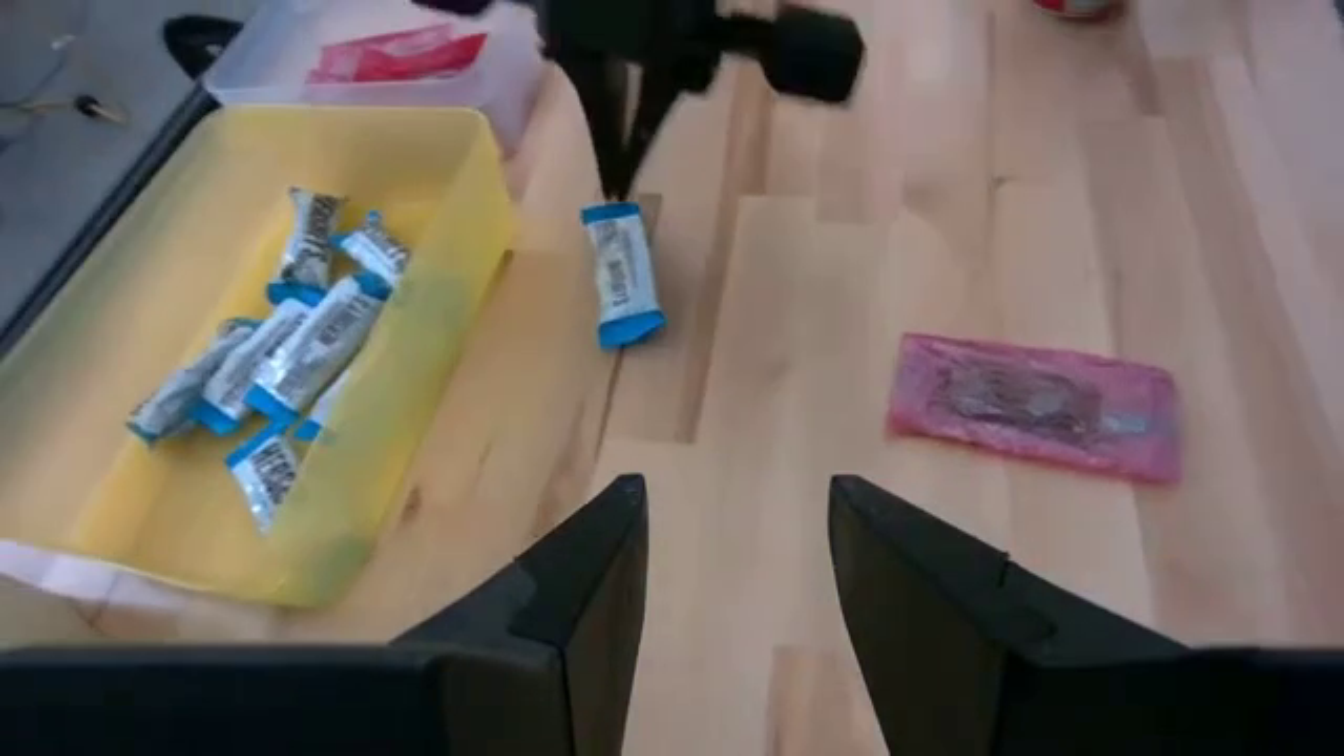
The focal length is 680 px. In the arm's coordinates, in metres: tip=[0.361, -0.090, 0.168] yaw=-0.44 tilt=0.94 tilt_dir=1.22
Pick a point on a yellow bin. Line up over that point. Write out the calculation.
Yellow bin: at (129, 505)
Where the gripper would land: (763, 688)
Gap right in the image ≈ -0.311 m
Gap up in the image ≈ 0.092 m
Image right, in the arm's axes = (cos(yaw), sin(yaw)) = (cos(-0.44), sin(-0.44)) = (0.905, -0.426)
Image up, in the arm's axes = (-sin(yaw), cos(yaw)) = (0.426, 0.905)
Move = gap right × image right + gap up × image up = -0.311 × (0.905, -0.426) + 0.092 × (0.426, 0.905) = (-0.242, 0.216) m
Target = tip + move = (0.361, -0.090) + (-0.242, 0.216) = (0.119, 0.126) m
Length of the move = √((-0.242)² + 0.216²) = 0.324 m
Lined up to begin with (within 0.02 m)? 0.324 ≥ 0.02, so no
